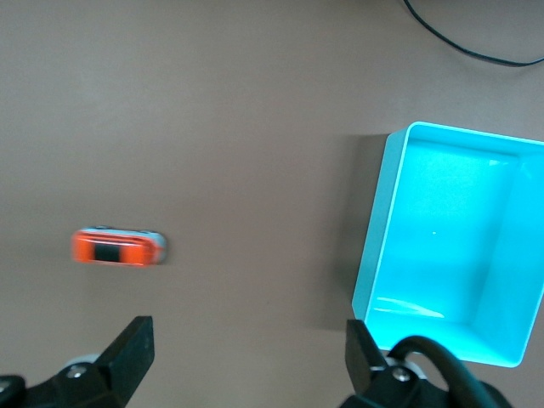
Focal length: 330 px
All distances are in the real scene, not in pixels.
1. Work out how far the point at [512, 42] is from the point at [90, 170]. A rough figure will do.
0.68 metres
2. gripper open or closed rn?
The gripper is open, with its two black fingers spread wide apart.
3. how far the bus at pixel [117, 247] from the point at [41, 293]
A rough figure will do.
0.19 metres
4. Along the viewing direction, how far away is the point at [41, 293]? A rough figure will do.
0.56 metres
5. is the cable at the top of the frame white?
No, the cable at the top is black.
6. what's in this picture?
A small orange toy vehicle, possibly a bus, and an empty bright blue bin sit on a plain grey-brown surface, with black gripper fingers at the bottom and a dark cable at the top right.
